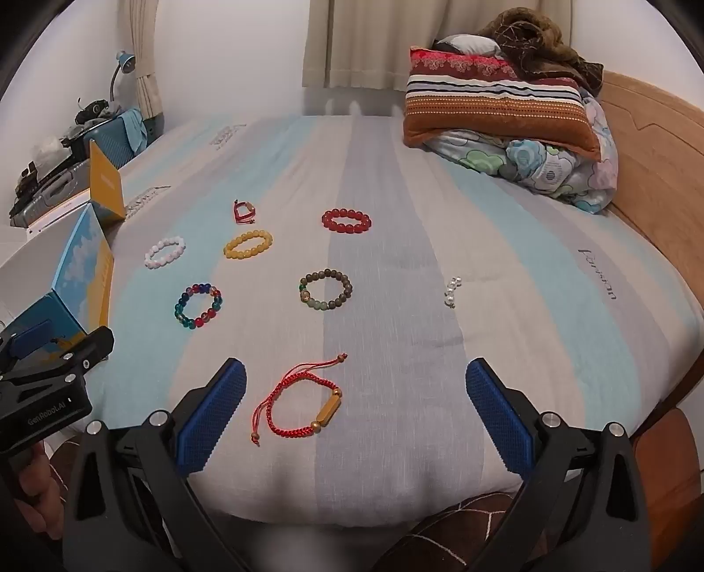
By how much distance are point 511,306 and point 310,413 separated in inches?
10.71

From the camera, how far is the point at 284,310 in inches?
11.36

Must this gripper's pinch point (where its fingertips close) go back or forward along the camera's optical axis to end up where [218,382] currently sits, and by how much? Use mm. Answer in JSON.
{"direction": "back", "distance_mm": 46}

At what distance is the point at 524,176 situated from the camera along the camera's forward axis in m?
0.674

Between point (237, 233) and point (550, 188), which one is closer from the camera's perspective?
point (237, 233)

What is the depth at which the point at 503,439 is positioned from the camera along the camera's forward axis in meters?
0.070

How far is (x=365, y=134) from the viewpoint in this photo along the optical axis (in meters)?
0.889

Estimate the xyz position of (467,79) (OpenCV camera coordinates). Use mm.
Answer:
(365, -702, 665)

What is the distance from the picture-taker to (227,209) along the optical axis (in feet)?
1.497

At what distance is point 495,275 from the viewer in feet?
1.162

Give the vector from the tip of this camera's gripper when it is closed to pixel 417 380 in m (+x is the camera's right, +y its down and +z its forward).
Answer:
(0.053, 0.050, 0.109)

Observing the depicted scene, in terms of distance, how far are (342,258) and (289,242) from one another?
0.279 ft

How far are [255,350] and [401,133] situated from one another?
39.00 inches

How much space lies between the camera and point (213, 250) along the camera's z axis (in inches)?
14.09

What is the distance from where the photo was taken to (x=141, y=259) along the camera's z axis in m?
0.333

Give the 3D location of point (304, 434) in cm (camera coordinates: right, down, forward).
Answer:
(-4.4, 12.0, 19.4)

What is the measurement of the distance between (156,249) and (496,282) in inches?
20.44

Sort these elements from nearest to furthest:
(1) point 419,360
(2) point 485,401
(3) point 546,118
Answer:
(2) point 485,401 < (1) point 419,360 < (3) point 546,118

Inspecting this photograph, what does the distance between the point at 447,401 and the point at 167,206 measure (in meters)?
0.631

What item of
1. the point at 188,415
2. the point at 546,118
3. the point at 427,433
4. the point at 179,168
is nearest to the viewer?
the point at 188,415

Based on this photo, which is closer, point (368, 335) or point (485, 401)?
point (485, 401)

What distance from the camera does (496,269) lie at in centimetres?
36.5

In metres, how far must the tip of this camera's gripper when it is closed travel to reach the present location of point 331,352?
0.132

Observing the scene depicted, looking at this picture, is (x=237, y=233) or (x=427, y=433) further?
(x=237, y=233)

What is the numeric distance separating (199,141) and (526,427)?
1250 millimetres

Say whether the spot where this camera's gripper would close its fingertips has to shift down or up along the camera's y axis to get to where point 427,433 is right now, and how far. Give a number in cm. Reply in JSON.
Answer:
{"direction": "down", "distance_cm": 8.6}

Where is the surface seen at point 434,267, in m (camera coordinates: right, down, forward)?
(0.102, -0.026, 0.357)
